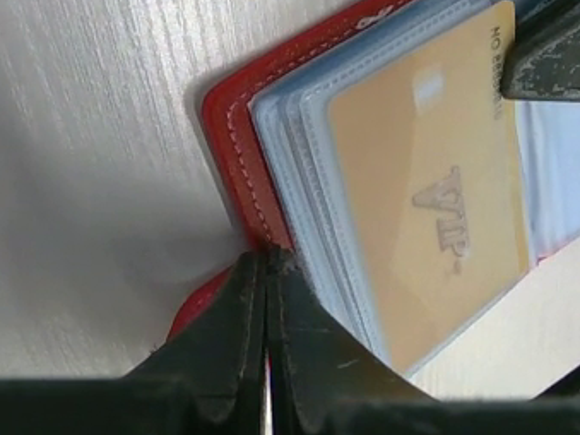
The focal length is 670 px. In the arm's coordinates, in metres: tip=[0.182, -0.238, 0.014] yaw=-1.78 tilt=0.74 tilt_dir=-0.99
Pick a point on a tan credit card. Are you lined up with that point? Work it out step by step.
Tan credit card: at (423, 132)
Spot straight below the gripper: (256, 257)
Error right in the image ≈ 0.037 m
Error up in the image ≈ 0.026 m
Image right, in the arm's axes = (cos(yaw), sin(yaw)) = (cos(-1.78), sin(-1.78)) = (-0.208, -0.978)
Image up, in the arm's axes = (-sin(yaw), cos(yaw)) = (0.978, -0.208)
Move = error right * image right + error up * image up = 0.037 * (-0.208, -0.978) + 0.026 * (0.978, -0.208) = (0.018, -0.042) m
New position = tip + move = (0.182, -0.238) + (0.018, -0.042) = (0.200, -0.280) m
Distance to move = sqrt(0.018^2 + (-0.042)^2) = 0.046 m
Lined up (within 0.02 m)? 0.046 >= 0.02, so no
